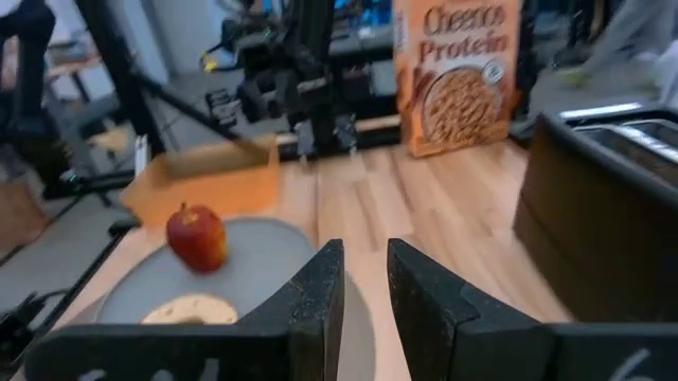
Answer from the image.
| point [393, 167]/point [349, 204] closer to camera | point [349, 204] |
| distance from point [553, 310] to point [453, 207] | 7.8 inches |
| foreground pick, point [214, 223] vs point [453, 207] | point [214, 223] |
